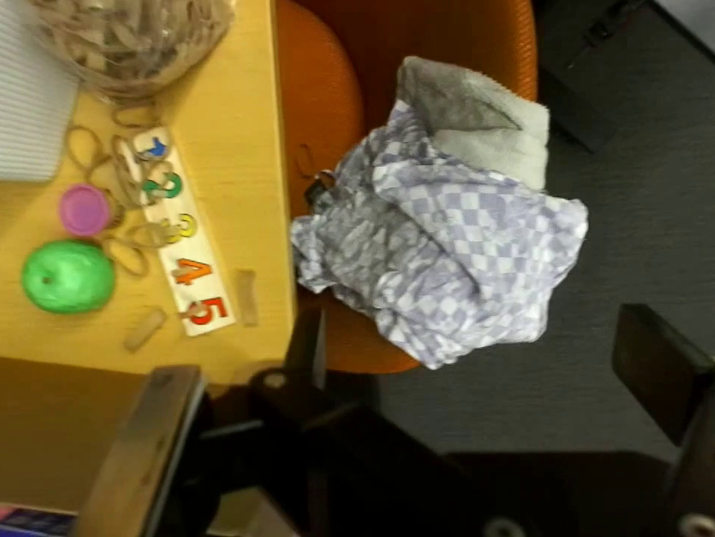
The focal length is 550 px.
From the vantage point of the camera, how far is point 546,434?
1352mm

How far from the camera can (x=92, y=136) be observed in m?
0.586

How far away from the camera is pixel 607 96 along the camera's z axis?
4.212ft

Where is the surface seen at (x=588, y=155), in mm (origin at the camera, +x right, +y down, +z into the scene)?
(557, -272, 1298)

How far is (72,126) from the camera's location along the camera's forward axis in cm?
58.7

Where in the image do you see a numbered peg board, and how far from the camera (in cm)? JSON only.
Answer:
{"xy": [188, 246], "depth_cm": 58.1}

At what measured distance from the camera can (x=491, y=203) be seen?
1.635ft

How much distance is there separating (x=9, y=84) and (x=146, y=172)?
0.447 feet

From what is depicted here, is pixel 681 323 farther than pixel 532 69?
Yes

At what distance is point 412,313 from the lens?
1.671ft

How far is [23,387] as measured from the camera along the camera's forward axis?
21.18 inches

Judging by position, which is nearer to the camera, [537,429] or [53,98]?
[53,98]

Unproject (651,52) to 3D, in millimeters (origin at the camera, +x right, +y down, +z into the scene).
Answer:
(693, -509, 1266)

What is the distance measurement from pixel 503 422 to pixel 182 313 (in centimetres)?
101.3

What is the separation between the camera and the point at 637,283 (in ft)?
4.298

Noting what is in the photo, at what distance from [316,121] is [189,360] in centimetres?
44.9

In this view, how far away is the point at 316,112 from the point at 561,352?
865mm

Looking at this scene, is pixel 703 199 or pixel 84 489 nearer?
pixel 84 489
